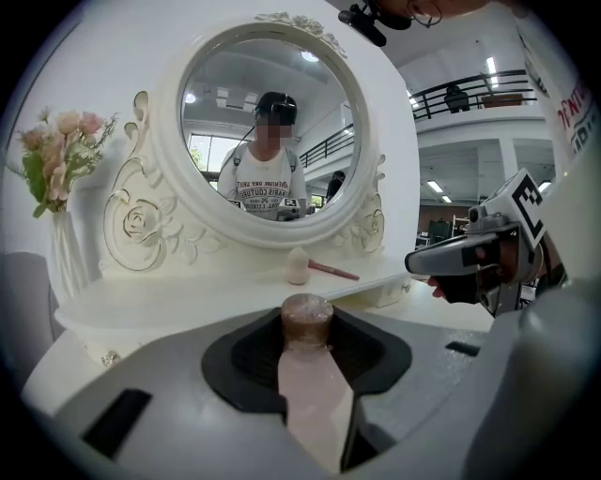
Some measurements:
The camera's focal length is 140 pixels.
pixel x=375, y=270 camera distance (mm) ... 301
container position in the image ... x=307, y=319
